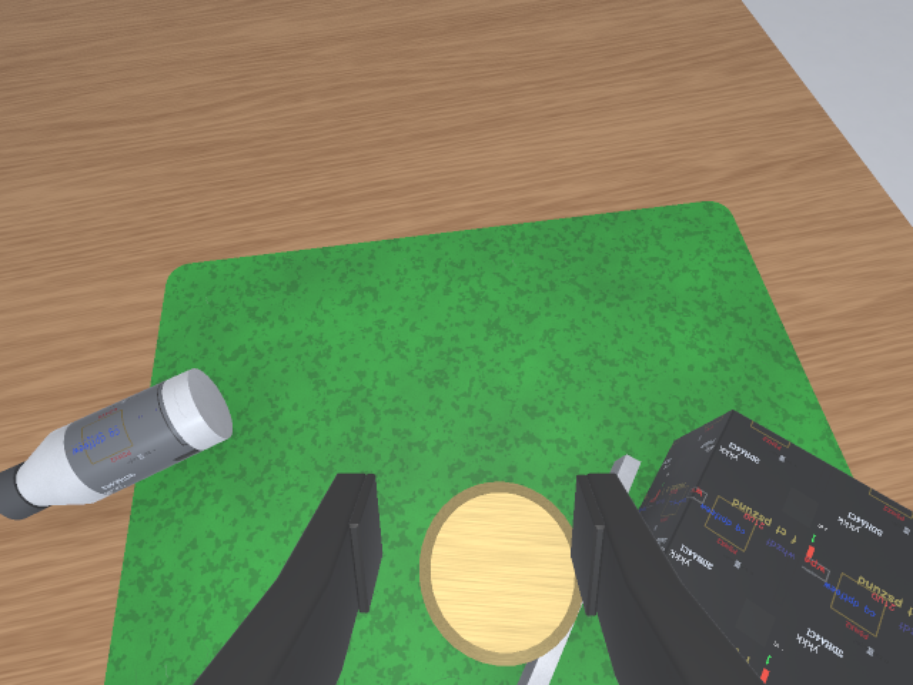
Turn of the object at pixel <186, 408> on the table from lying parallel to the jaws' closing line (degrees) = 28
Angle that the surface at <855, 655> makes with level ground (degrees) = 0
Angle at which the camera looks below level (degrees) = 66
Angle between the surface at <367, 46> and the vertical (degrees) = 90
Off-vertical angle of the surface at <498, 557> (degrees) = 90
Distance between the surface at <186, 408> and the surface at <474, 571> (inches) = 7.8
